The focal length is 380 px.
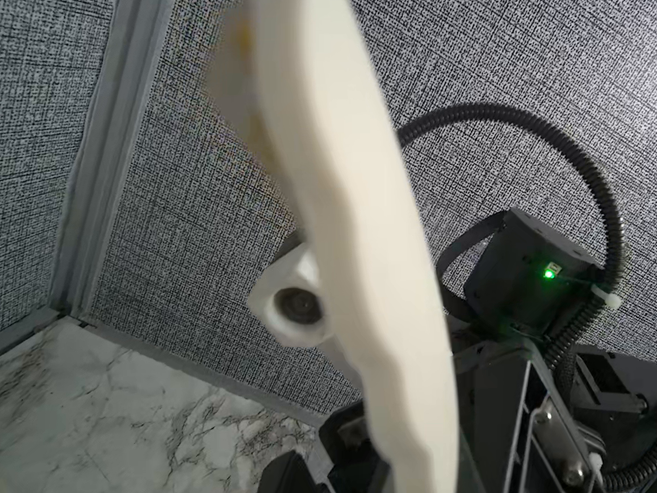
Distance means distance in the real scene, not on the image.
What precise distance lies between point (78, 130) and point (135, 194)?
95mm

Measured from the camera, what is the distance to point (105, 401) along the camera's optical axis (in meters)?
0.534

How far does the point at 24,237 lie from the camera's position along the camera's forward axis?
21.89 inches

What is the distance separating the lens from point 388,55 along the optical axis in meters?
0.458

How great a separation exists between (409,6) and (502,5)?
112mm

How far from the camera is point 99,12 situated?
1.570ft

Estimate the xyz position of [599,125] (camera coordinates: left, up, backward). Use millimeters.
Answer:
(-352, 147, -421)

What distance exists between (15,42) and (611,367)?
54.9 cm

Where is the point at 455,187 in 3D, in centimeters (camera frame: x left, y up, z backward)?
(-17.5, 7.4, -49.1)

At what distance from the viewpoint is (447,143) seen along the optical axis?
18.67 inches

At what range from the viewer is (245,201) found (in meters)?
0.571

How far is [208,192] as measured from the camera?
57.8 cm

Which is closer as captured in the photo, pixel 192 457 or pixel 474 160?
pixel 474 160

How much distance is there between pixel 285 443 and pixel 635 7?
0.690 m

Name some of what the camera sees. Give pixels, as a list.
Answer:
- cream utensil [363, 209]

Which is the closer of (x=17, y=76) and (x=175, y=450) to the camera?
(x=17, y=76)

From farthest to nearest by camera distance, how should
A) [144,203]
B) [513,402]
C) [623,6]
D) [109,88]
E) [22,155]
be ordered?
[144,203] → [109,88] → [22,155] → [623,6] → [513,402]

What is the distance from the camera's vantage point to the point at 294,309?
0.153 metres
